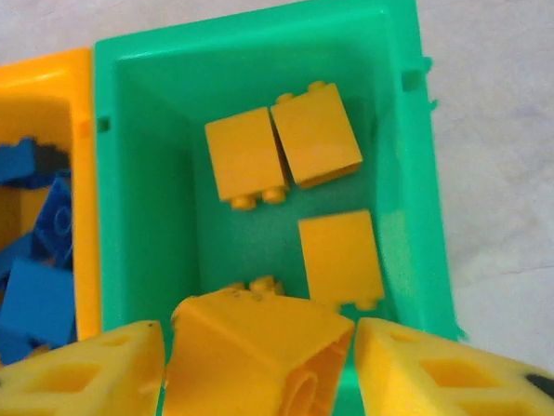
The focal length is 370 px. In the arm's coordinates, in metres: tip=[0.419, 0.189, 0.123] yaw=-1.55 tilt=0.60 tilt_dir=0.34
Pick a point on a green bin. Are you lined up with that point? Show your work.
Green bin: pixel (238, 23)
Going straight down, the gripper lands at: (258, 339)
Offset right in the image ~ -0.011 m
Offset up in the image ~ 0.103 m
Image right, in the arm's axes = (cos(yaw), sin(yaw)) = (cos(-1.55), sin(-1.55)) = (0.021, -1.000)
Image up, in the arm's axes = (-sin(yaw), cos(yaw)) = (1.000, 0.021)
Move = offset right * image right + offset up * image up = -0.011 * (0.021, -1.000) + 0.103 * (1.000, 0.021) = (0.103, 0.013) m
New position = tip + move = (0.419, 0.189) + (0.103, 0.013) = (0.522, 0.202) m
Length of the move = sqrt(0.103**2 + 0.013**2) = 0.104 m
Lined up (within 0.02 m)? 0.104 >= 0.02, so no
